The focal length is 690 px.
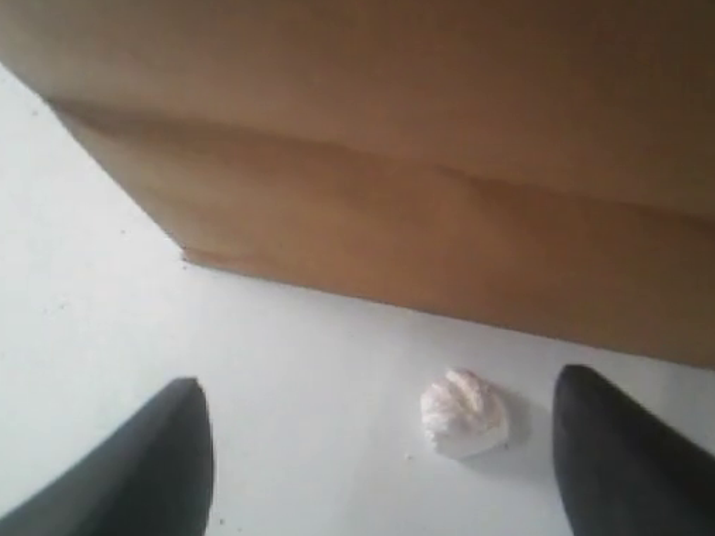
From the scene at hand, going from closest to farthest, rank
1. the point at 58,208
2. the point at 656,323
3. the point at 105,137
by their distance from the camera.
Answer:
the point at 105,137 < the point at 656,323 < the point at 58,208

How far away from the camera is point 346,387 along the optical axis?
167mm

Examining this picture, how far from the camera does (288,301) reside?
177 mm

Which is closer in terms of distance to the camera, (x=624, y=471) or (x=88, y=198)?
(x=624, y=471)

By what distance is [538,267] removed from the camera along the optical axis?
0.125 metres

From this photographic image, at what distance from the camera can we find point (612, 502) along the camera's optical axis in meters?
0.083

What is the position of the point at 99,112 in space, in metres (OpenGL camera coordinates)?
(-0.040, 0.024, -0.109)

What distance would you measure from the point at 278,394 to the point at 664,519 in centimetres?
10.3

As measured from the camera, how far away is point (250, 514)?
0.157 metres

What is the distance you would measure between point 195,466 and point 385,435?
6.0 cm

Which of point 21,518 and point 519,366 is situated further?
point 519,366

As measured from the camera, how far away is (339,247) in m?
0.140

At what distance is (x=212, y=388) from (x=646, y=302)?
10.0cm

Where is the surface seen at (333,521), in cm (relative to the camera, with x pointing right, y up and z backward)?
(-0.5, -5.6, -15.6)

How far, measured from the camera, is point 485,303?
0.153 m

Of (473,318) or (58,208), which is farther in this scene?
(58,208)

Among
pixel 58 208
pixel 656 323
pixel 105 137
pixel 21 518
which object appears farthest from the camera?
pixel 58 208

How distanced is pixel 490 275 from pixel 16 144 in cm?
14.7

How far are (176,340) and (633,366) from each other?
0.110 m

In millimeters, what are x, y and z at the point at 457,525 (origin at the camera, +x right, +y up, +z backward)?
(22, -56, -153)

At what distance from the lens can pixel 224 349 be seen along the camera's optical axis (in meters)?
0.173

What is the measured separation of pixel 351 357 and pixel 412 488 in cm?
3.3

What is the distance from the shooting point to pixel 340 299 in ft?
0.578
